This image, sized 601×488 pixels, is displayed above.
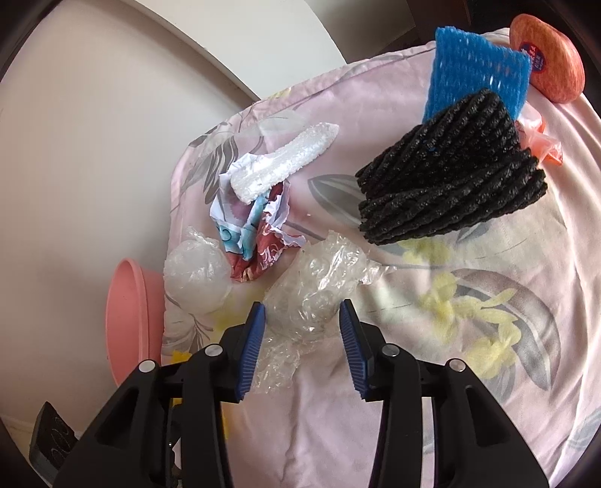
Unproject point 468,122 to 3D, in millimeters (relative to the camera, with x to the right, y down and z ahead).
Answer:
(73, -55, 71)

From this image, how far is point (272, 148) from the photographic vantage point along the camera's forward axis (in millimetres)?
208

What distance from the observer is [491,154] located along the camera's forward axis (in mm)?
71

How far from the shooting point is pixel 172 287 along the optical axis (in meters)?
0.155

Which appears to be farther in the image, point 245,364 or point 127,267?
point 127,267

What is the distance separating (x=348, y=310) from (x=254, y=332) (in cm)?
4.6

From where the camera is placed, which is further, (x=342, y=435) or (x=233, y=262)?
(x=233, y=262)

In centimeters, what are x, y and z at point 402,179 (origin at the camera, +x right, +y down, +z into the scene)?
(5.1, -3.4, 10.5)

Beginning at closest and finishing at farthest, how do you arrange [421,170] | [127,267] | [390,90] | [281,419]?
1. [421,170]
2. [281,419]
3. [390,90]
4. [127,267]

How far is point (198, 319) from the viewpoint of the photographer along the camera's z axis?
20.1 cm

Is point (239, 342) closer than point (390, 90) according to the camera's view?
Yes

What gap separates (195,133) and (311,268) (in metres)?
0.612

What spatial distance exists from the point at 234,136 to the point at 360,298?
0.723 ft

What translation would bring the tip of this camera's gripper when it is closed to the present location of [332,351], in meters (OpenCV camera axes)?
(0.018, 0.028, 0.002)

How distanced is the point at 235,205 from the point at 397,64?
0.194m

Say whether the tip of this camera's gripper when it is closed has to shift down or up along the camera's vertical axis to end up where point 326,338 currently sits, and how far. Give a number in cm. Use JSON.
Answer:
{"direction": "down", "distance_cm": 2.0}

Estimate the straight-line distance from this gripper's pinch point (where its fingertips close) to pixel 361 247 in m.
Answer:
0.052

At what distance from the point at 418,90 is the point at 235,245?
0.655 ft

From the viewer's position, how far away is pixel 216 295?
16.8 centimetres

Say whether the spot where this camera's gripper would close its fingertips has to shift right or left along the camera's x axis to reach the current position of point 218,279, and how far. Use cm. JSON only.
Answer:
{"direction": "left", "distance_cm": 6.4}

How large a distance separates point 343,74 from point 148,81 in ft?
1.670

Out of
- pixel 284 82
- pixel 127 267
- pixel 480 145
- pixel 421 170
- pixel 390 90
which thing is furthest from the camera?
pixel 284 82

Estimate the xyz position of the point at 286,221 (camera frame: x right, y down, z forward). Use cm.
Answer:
(-1.2, -2.0, 17.5)

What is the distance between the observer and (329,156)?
0.566ft

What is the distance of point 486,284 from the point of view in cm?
9.6

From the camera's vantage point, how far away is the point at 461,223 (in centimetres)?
8.0

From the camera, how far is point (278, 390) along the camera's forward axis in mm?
142
